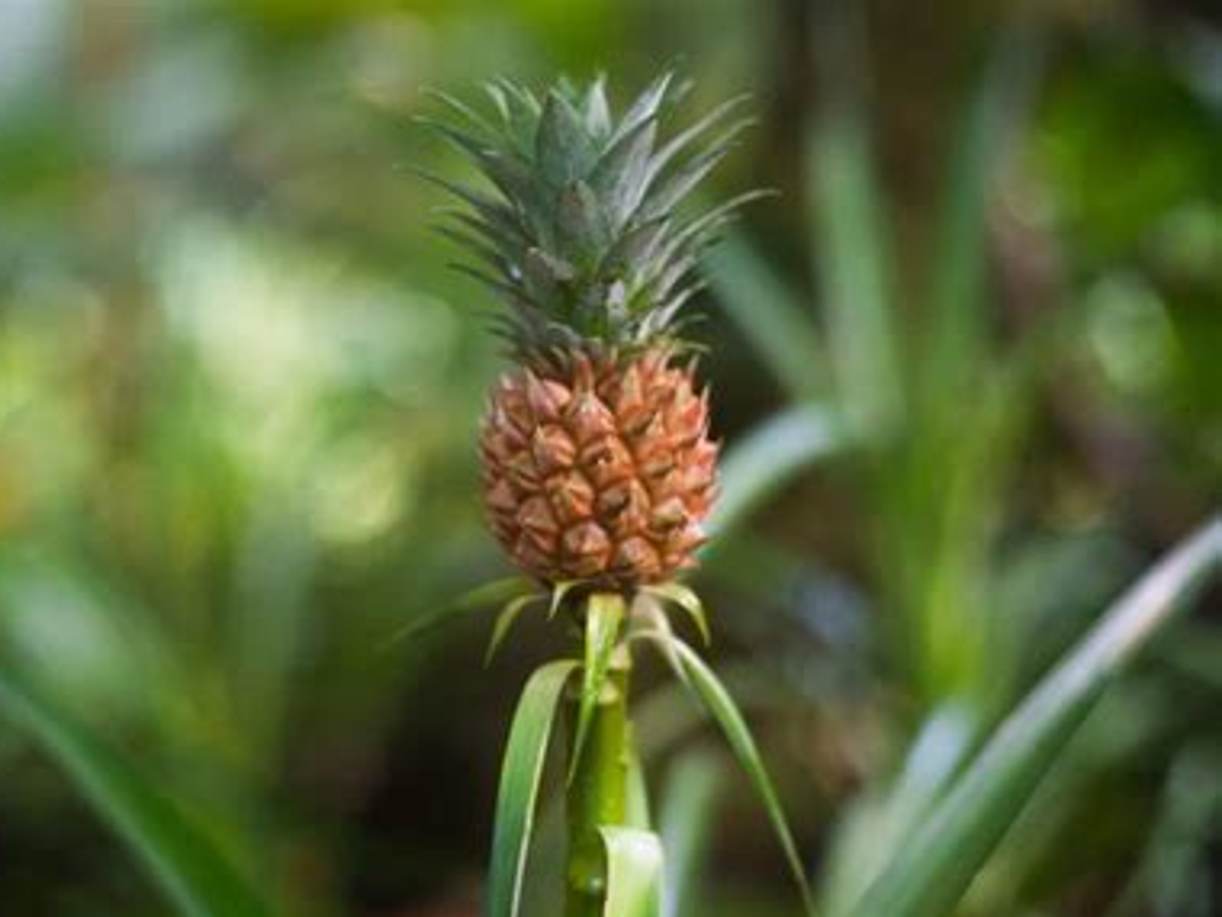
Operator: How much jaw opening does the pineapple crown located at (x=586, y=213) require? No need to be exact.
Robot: about 108 millimetres
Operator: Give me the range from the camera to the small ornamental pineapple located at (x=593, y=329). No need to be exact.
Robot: about 918 millimetres
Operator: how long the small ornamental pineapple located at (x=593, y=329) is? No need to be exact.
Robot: about 176 millimetres
